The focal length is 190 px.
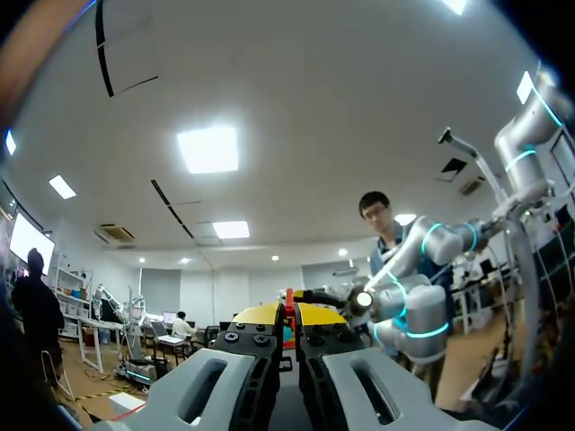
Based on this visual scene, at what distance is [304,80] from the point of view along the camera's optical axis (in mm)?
1242

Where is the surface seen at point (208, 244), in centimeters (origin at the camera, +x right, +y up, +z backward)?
(-177.0, -48.8, -378.2)

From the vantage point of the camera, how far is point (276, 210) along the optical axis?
2.999 metres

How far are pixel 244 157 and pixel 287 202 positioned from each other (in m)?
1.074

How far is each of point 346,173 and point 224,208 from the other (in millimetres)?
1832

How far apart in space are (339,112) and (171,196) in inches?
92.20

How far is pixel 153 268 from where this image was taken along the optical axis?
15.424 feet

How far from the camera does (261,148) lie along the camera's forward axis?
1880mm

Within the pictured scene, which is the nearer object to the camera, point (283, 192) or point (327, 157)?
point (327, 157)

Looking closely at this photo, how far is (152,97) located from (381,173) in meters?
2.867

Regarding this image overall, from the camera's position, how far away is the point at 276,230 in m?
3.589

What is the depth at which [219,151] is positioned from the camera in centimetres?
174.4

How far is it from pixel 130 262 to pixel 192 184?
4.400 metres

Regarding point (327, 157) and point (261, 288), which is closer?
point (327, 157)

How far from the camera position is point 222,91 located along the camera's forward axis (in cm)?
122.6

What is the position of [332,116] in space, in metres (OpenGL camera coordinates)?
(0.393, 1.012, -1.594)

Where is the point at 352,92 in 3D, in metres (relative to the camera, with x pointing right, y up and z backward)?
(0.542, 1.158, -1.344)

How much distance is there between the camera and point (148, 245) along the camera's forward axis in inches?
135.26

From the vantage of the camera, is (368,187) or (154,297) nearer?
(368,187)

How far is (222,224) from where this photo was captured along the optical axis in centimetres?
308.4

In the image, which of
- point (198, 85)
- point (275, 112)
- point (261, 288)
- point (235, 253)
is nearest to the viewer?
point (198, 85)

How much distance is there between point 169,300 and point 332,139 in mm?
5688

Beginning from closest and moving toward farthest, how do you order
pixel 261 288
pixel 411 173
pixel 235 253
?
pixel 411 173
pixel 235 253
pixel 261 288
